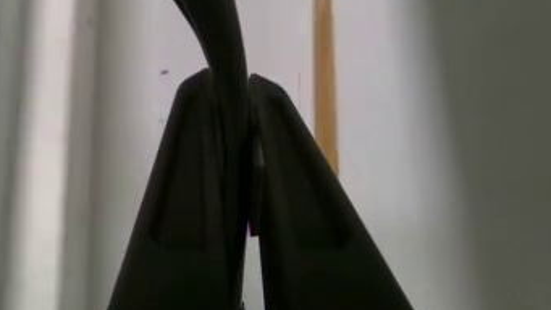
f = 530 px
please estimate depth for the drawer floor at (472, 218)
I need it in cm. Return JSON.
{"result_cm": 33.5}

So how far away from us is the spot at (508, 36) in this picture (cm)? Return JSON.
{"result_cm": 36.9}

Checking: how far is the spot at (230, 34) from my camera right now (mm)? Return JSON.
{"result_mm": 88}

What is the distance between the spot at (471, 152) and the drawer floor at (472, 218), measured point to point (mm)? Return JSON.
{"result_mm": 41}

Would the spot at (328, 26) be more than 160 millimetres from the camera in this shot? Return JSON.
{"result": true}

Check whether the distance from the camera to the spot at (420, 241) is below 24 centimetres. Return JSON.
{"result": false}

